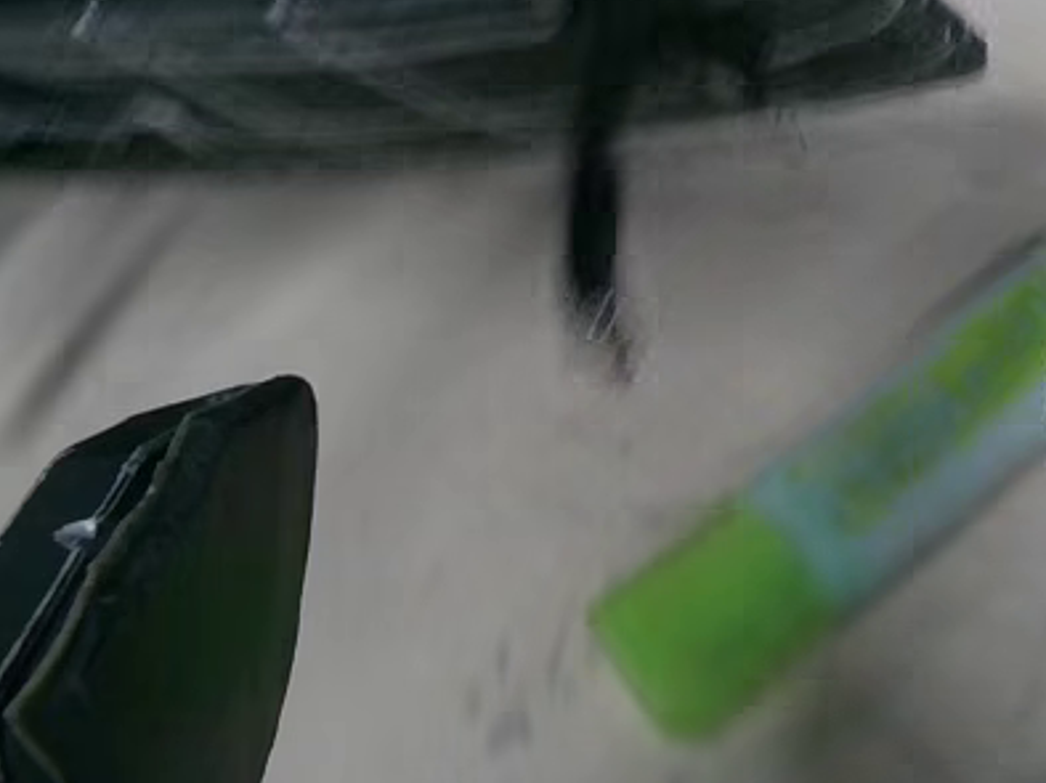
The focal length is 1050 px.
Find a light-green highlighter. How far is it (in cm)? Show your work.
Position in the image: (893, 460)
Edges: (838, 419), (937, 541)
Size in pixels = √((937 − 838)² + (541 − 419)²) = 157 px
Actual size ≈ 2.5 cm
Distance from the camera = focal length × actual size ÷ size in pixels = 1050 × 2.5 ÷ 157 = 16.7 cm
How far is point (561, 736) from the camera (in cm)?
16.9
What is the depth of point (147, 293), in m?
0.27
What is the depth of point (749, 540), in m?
0.17
